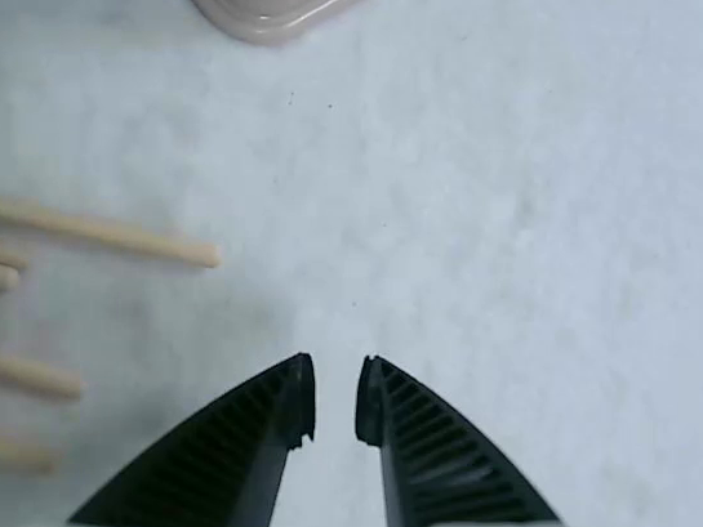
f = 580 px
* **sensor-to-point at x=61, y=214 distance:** 15.3cm.
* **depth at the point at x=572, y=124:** 22.1cm.
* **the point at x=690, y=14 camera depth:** 25.7cm.
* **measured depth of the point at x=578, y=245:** 20.9cm.
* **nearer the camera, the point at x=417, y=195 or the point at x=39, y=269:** The point at x=39, y=269.
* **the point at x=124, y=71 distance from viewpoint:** 16.8cm.
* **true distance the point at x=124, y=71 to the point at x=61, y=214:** 4.6cm.
